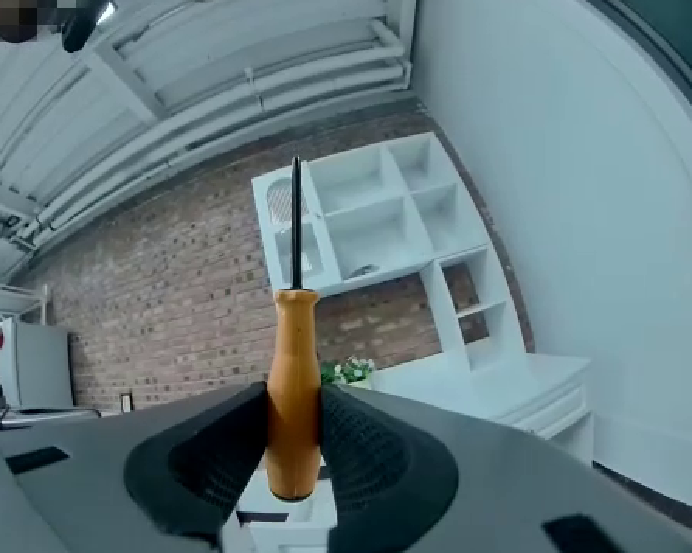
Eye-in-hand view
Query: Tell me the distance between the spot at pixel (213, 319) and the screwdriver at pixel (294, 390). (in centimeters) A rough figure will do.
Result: Around 139 centimeters.
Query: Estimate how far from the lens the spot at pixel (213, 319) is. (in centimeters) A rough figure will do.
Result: 124 centimeters or so.
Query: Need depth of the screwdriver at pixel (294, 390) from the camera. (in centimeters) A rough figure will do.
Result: That's 10 centimeters.
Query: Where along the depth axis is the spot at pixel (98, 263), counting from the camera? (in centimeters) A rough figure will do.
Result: About 130 centimeters from the camera.
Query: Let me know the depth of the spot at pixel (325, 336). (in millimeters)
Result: 1232 millimeters.
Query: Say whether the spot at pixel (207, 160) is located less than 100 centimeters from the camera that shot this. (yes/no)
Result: no
